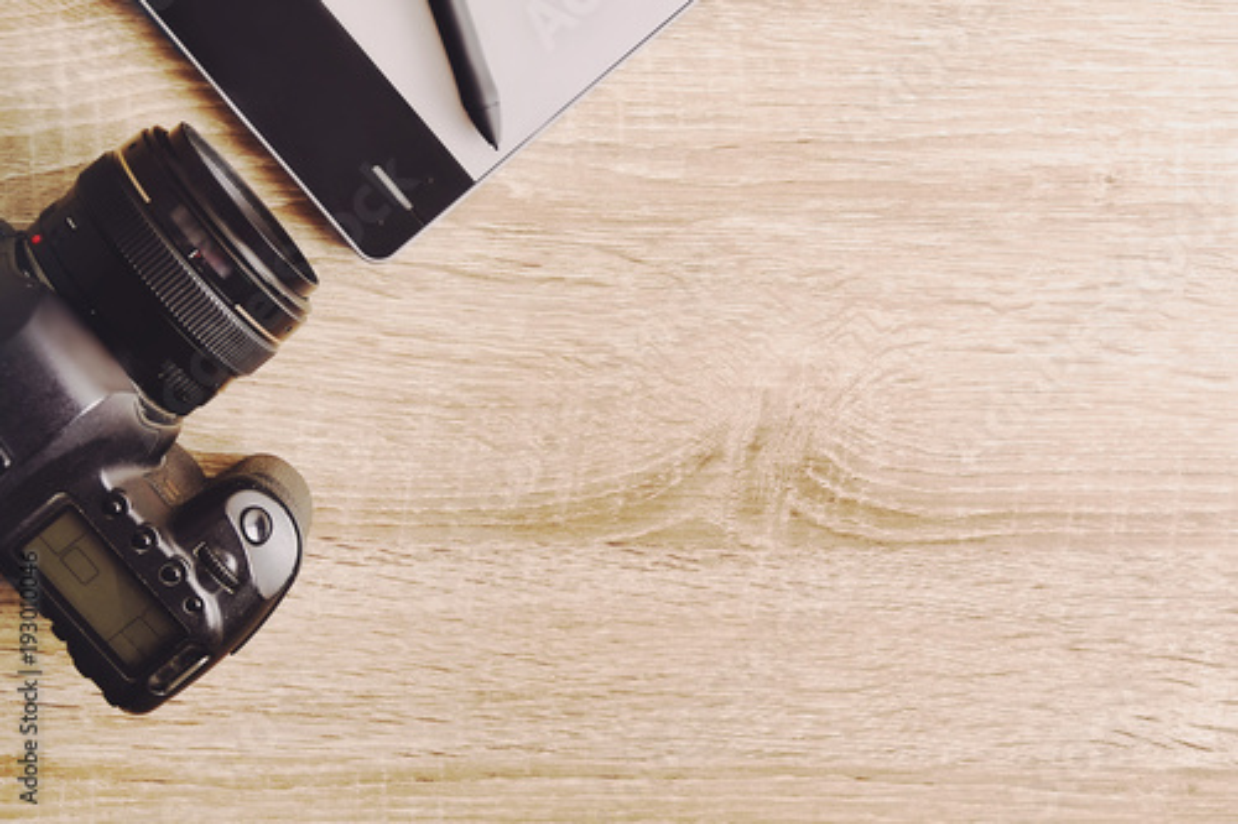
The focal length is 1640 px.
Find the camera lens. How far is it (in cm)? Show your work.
Position in the image: (174, 266)
Endpoints: (85, 171), (263, 362)
Size in the image = sqrt((263 - 85)^2 + (362 - 171)^2) = 261 px
Actual size ≈ 7.3 cm
Distance = focal length * actual size / size in the image = 1640 * 7.3 / 261 = 45.9 cm
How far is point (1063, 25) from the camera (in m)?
0.545
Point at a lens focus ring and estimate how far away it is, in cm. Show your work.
Position in the image: (172, 278)
Endpoints: (82, 174), (253, 369)
Size in the image = sqrt((253 - 82)^2 + (369 - 174)^2) = 259 px
Actual size ≈ 7.3 cm
Distance = focal length * actual size / size in the image = 1640 * 7.3 / 259 = 46.2 cm
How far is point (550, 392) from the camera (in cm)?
54.1
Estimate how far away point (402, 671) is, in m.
0.540
